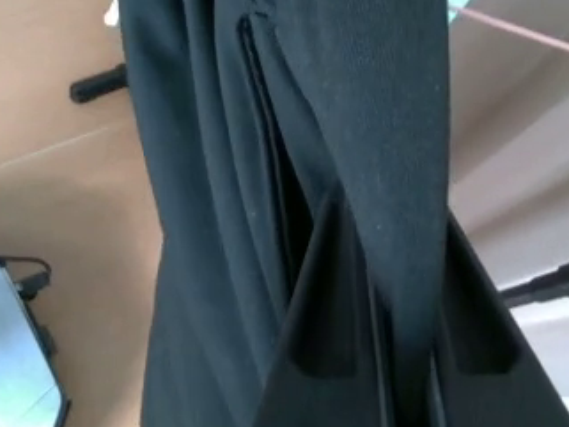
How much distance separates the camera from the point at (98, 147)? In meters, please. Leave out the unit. 1.28
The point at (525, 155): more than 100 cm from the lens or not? No.
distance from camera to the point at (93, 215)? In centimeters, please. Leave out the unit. 124
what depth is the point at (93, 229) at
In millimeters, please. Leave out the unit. 1228
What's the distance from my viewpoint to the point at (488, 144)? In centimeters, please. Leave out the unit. 82
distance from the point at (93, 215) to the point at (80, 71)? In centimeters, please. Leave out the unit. 34
